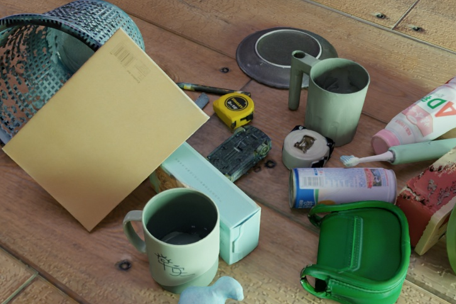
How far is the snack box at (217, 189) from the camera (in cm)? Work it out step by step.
Edges: (166, 158), (255, 247)
Actual span ≈ 15.9 cm
Span in pixels = √((255 − 166)² + (247 − 158)²) = 126 px
Focal length ≈ 580 px
Depth = focal length × actual span ÷ span in pixels = 580 × 15.9 ÷ 126 = 73.2 cm
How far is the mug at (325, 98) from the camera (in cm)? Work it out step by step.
Edges: (335, 57), (335, 147)
Actual span ≈ 13.2 cm
Span in pixels = 147 − 57 = 90 px
Depth = focal length × actual span ÷ span in pixels = 580 × 13.2 ÷ 90 = 85.1 cm
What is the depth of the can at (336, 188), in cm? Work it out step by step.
Edges: (289, 188), (396, 186)
Actual span ≈ 14.1 cm
Span in pixels = √((396 − 289)² + (188 − 186)²) = 107 px
Depth = focal length × actual span ÷ span in pixels = 580 × 14.1 ÷ 107 = 76.4 cm
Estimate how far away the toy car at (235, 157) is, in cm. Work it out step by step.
Edges: (220, 172), (263, 131)
Actual span ≈ 8.2 cm
Span in pixels = √((263 − 220)² + (172 − 131)²) = 59 px
Depth = focal length × actual span ÷ span in pixels = 580 × 8.2 ÷ 59 = 80.6 cm
